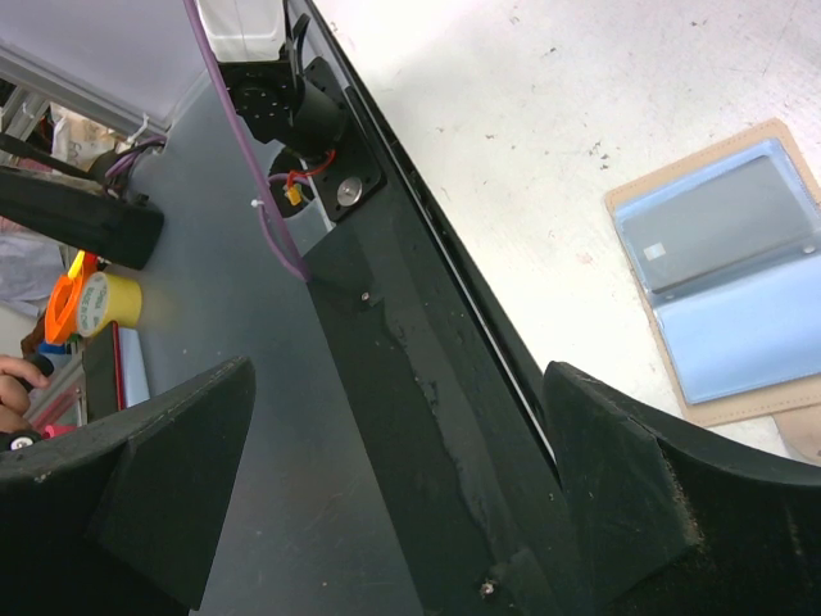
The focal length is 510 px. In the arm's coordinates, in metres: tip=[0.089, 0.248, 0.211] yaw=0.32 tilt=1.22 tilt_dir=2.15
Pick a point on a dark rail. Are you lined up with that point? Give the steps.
Dark rail: at (422, 386)
Going straight down, the gripper lands at: (596, 411)
Offset right in the image ≈ -0.130 m
Offset up in the image ≈ 0.024 m
Image right, in the arm's axes = (cos(yaw), sin(yaw)) = (cos(0.32), sin(0.32)) = (0.949, 0.315)
Image up, in the arm's axes = (-sin(yaw), cos(yaw)) = (-0.315, 0.949)
Move = offset right * image right + offset up * image up = -0.130 * (0.949, 0.315) + 0.024 * (-0.315, 0.949) = (-0.131, -0.018) m
Goal = tip + move = (0.089, 0.248) + (-0.131, -0.018) = (-0.042, 0.230) m
Distance to move = sqrt((-0.131)^2 + (-0.018)^2) = 0.132 m
Lined up (within 0.02 m)? 0.132 >= 0.02, so no
